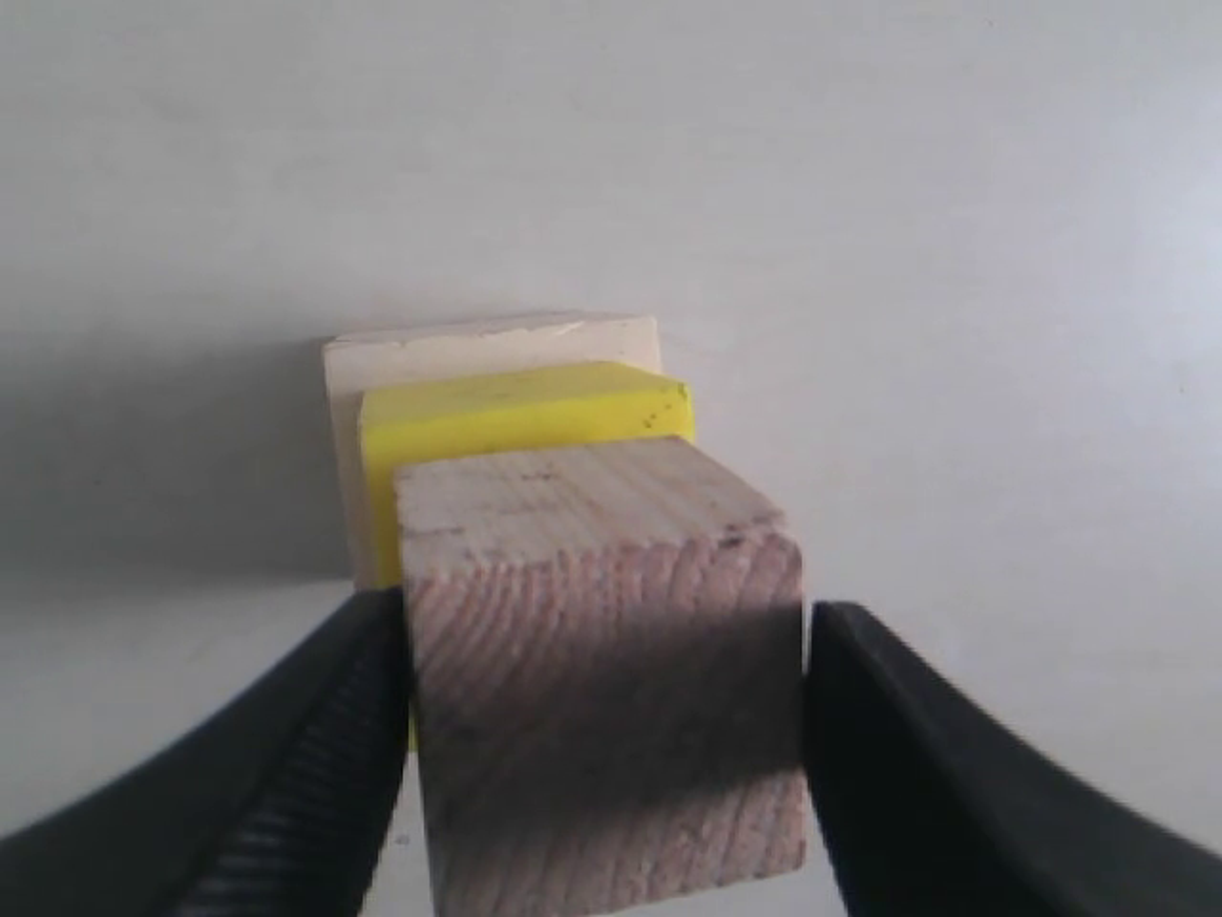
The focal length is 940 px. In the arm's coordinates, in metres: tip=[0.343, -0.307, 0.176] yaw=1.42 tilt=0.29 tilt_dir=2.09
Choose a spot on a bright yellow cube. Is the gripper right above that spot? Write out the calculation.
Bright yellow cube: at (583, 402)
Spot straight below the gripper: (620, 667)
Gap right in the picture ≈ 0.006 m, ignoring height (the point only appears left of the landing spot because of the viewpoint)
Gap up in the picture ≈ 0.025 m
Picture right, in the arm's axes = (cos(yaw), sin(yaw)) = (cos(1.42), sin(1.42)) = (0.150, 0.989)
Picture up, in the arm's axes = (-sin(yaw), cos(yaw)) = (-0.989, 0.150)
Move = gap right × picture right + gap up × picture up = 0.006 × (0.150, 0.989) + 0.025 × (-0.989, 0.150) = (-0.024, 0.010) m
Target = tip + move = (0.343, -0.307) + (-0.024, 0.010) = (0.319, -0.297) m
Length of the move = √((-0.024)² + 0.010²) = 0.026 m
Lined up (within 0.02 m)? 0.026 ≥ 0.02, so no
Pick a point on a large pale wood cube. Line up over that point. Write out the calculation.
Large pale wood cube: at (604, 593)
Spot straight below the gripper: (620, 667)
Gap right in the picture ≈ -0.005 m
Gap up in the picture ≈ 0.014 m
Picture right, in the arm's axes = (cos(yaw), sin(yaw)) = (cos(1.42), sin(1.42)) = (0.150, 0.989)
Picture up, in the arm's axes = (-sin(yaw), cos(yaw)) = (-0.989, 0.150)
Move = gap right × picture right + gap up × picture up = -0.005 × (0.150, 0.989) + 0.014 × (-0.989, 0.150) = (-0.015, -0.003) m
Target = tip + move = (0.343, -0.307) + (-0.015, -0.003) = (0.328, -0.310) m
Length of the move = √((-0.015)² + (-0.003)²) = 0.015 m
Already lined up (within 0.02 m)? 0.015 < 0.02, so yes
